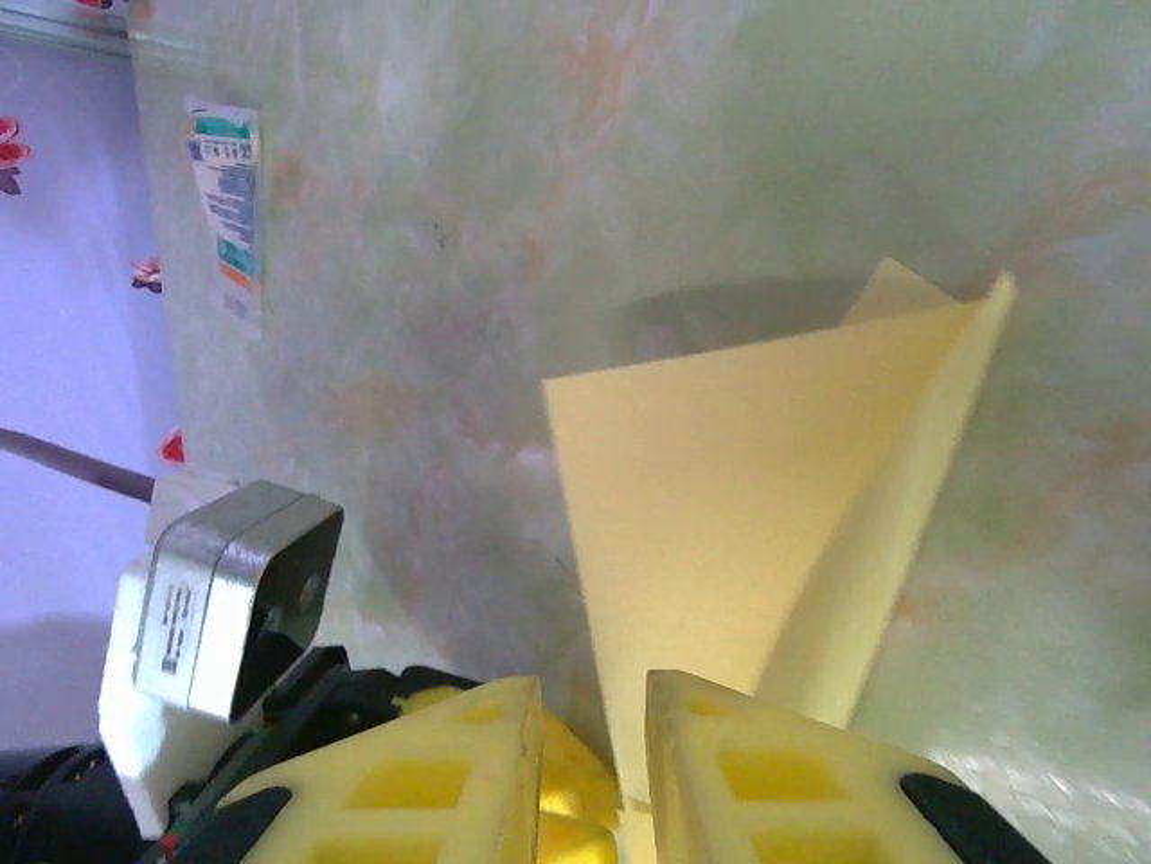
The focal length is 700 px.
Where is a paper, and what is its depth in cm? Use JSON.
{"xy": [752, 454], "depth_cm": 13.6}
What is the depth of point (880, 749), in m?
0.068
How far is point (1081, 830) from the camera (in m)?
0.104
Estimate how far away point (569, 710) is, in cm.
20.3
